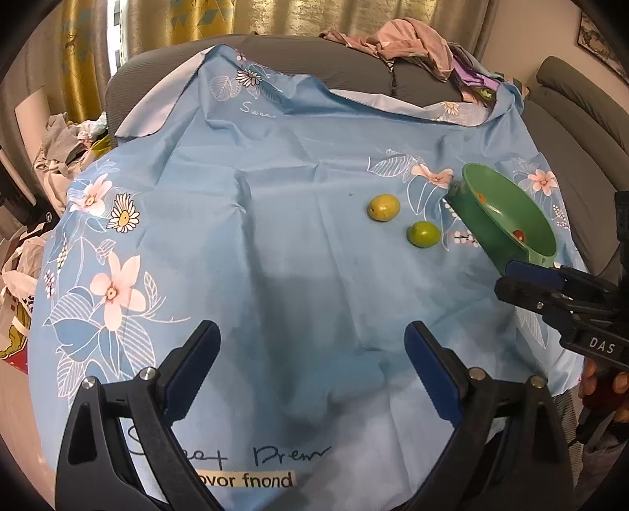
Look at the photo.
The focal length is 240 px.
1. From the viewpoint of this shot, is the green bowl seen at (x=508, y=204) under 20 cm away? Format: JSON
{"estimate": false}
2. From the viewpoint of this shot, is the spot at pixel (x=168, y=190) under 10 cm away? Format: JSON
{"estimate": false}
3. From the viewpoint of this shot, is the spot at pixel (x=348, y=137) under 90 cm away? Format: JSON
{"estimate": true}
4. From the viewpoint of this shot, is the grey sofa seen at (x=354, y=63) under 90 cm away? Format: JSON
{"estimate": true}
5. From the viewpoint of this shot, is the yellow-green fruit seen at (x=384, y=208) under 18 cm away? Format: JSON
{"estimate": false}
6. From the viewpoint of this shot, is the spot at pixel (x=513, y=166) under 90 cm away? Format: JSON
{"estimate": true}
7. Tell me the distance from the viewpoint to the spot at pixel (x=443, y=423). Give it in centimetres. Roughly is fine. Format: JSON
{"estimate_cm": 15}
8. Going by depth from the camera, is the spot at pixel (x=159, y=289) the nearer one relative to the spot at pixel (x=278, y=390)? Format: JSON
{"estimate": false}
